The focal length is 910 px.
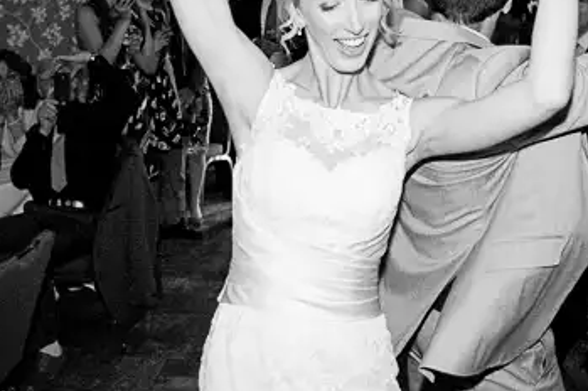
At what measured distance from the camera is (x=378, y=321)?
4.90 ft

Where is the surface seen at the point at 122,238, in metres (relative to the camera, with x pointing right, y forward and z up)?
(-0.71, 3.92, -0.17)

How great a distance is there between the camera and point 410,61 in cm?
192

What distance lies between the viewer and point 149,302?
4.42 metres

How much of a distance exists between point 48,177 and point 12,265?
1.63 metres

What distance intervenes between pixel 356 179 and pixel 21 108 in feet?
12.1

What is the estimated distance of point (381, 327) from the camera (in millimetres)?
1497

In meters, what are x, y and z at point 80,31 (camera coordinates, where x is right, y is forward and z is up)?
(-1.21, 5.25, 0.94)

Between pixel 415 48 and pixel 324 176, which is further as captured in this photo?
pixel 415 48

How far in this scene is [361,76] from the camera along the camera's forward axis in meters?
1.54

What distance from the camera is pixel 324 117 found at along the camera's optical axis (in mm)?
1440

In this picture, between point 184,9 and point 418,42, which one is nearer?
point 184,9

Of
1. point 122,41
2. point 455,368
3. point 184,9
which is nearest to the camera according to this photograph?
point 184,9

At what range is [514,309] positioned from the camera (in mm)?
1878

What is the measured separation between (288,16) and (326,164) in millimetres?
267

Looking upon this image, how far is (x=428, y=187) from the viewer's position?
1.91 m

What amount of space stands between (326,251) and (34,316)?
1613 mm

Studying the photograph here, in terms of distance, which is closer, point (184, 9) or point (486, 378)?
point (184, 9)

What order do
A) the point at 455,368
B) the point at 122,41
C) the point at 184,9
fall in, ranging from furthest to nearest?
the point at 122,41 → the point at 455,368 → the point at 184,9

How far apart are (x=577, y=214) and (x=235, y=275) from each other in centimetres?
79

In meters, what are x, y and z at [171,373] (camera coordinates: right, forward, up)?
(-0.50, 3.96, -0.73)

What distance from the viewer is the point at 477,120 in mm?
1393

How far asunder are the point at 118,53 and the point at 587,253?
141 inches
